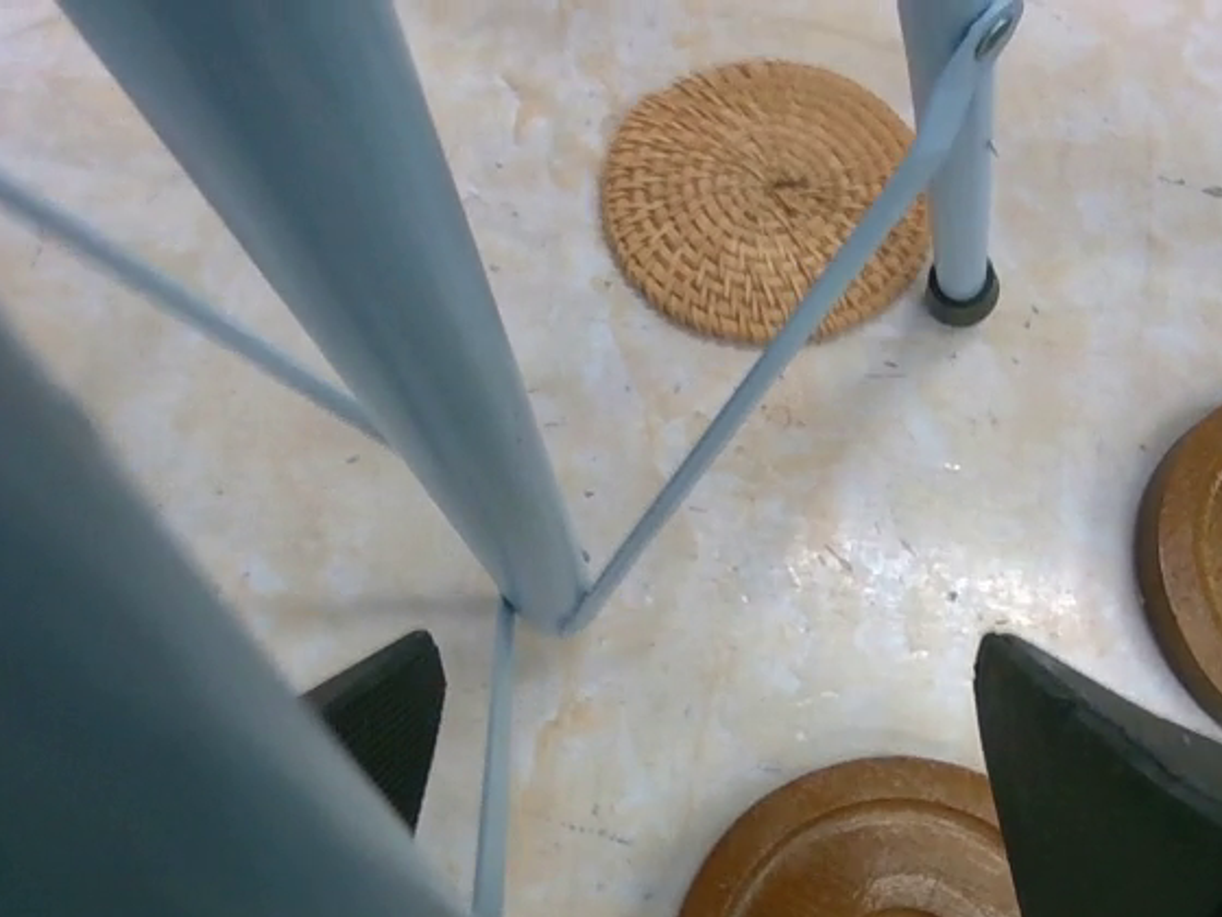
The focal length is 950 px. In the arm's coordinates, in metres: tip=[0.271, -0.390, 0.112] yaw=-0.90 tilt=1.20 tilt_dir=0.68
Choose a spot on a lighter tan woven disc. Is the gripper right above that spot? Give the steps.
Lighter tan woven disc: pixel (756, 153)
Where the gripper would land: (708, 721)
Offset right in the image ~ 0.014 m
Offset up in the image ~ 0.167 m
Image right, in the arm's axes = (cos(yaw), sin(yaw)) = (cos(-0.90), sin(-0.90)) = (0.622, -0.783)
Image up, in the arm's axes = (-sin(yaw), cos(yaw)) = (0.783, 0.622)
Move = offset right * image right + offset up * image up = 0.014 * (0.622, -0.783) + 0.167 * (0.783, 0.622) = (0.139, 0.093) m
New position = tip + move = (0.271, -0.390) + (0.139, 0.093) = (0.410, -0.297) m
Length of the move = sqrt(0.139**2 + 0.093**2) = 0.167 m
Lined up (within 0.02 m)? 0.167 >= 0.02, so no
